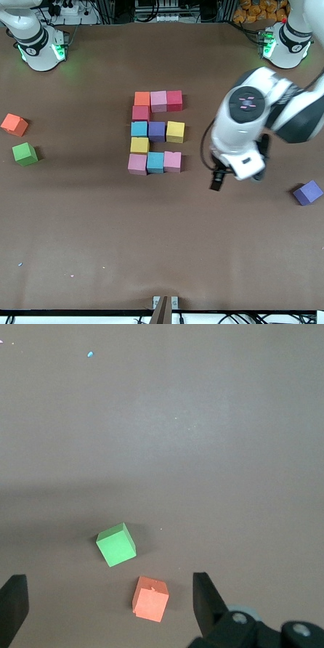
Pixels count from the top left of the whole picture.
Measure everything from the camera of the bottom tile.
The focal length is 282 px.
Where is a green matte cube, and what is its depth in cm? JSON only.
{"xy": [115, 545], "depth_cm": 55.8}
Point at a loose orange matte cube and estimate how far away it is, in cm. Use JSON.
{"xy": [151, 598], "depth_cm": 56.9}
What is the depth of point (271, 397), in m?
0.59
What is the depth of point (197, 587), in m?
0.14
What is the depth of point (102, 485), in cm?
60.7
